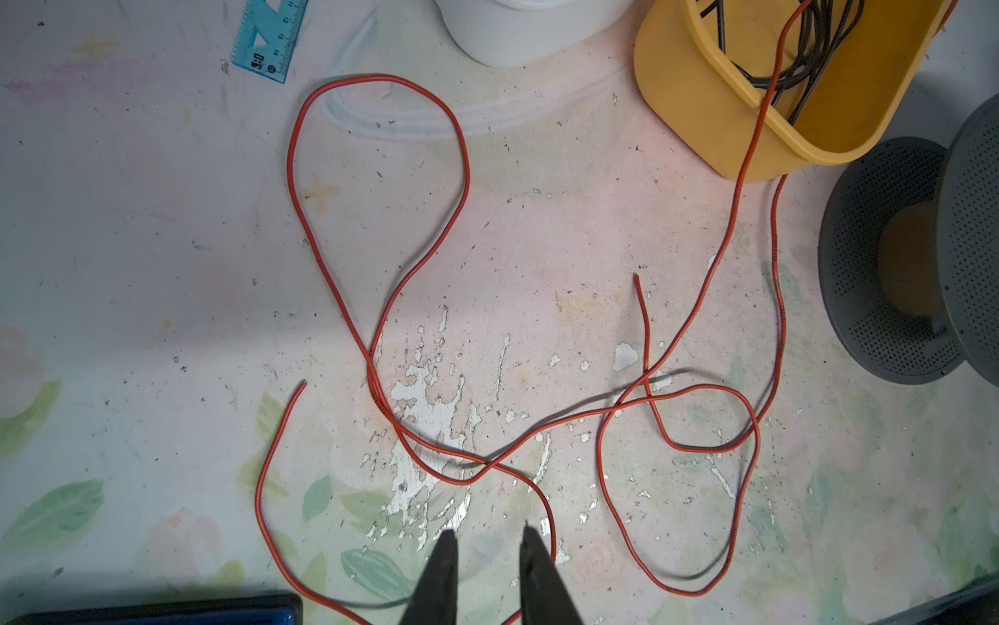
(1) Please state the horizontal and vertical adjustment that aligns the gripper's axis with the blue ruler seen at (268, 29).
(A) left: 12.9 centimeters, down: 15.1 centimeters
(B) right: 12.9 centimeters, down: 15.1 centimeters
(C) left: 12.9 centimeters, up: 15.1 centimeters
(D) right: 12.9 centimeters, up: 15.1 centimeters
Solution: C
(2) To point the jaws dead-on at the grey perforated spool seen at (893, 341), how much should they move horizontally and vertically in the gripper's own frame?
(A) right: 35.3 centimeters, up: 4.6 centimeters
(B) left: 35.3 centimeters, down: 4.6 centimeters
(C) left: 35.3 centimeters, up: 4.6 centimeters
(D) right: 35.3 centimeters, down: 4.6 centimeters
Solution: D
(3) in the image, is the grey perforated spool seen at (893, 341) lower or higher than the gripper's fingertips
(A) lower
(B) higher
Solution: B
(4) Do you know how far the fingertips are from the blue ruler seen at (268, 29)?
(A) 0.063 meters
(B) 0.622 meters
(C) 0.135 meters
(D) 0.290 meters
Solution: D
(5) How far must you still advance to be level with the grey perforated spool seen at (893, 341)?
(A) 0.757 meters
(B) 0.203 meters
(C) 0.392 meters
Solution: B
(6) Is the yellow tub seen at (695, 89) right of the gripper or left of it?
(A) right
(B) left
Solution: A
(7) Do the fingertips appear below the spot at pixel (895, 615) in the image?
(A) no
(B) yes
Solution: A
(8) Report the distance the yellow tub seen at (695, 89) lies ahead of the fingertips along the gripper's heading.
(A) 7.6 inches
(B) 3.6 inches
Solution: A
